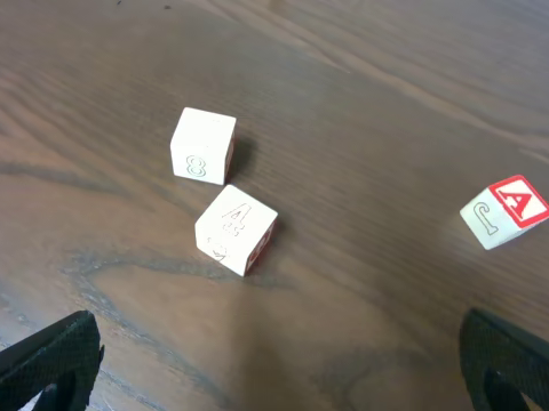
The z-distance from the camera to the surface at (229, 25) is 29.9 cm.
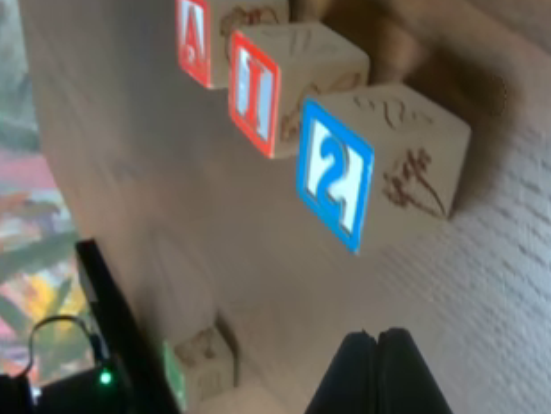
The z-distance from the camera to the surface at (336, 323) is 21.8 cm.
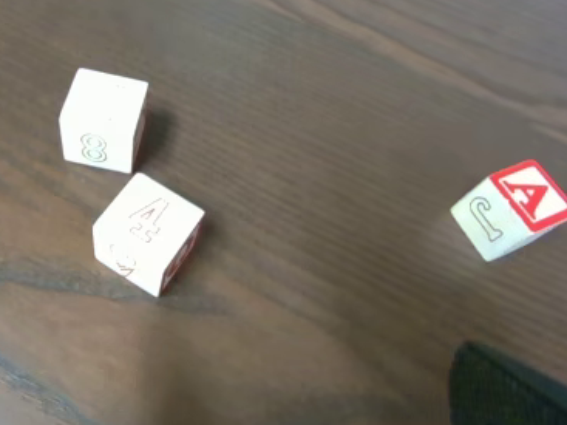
The z-distance from the camera to the surface at (159, 371) is 17.9 cm.
